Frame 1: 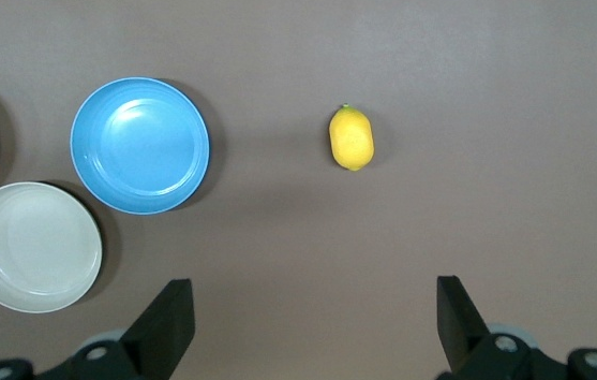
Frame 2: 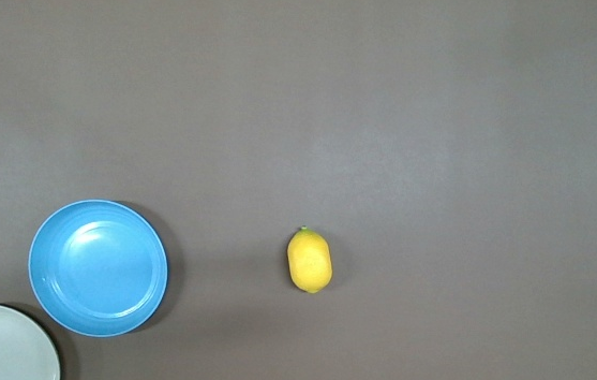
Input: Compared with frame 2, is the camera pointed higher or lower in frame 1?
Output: lower
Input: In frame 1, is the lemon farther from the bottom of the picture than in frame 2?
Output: yes
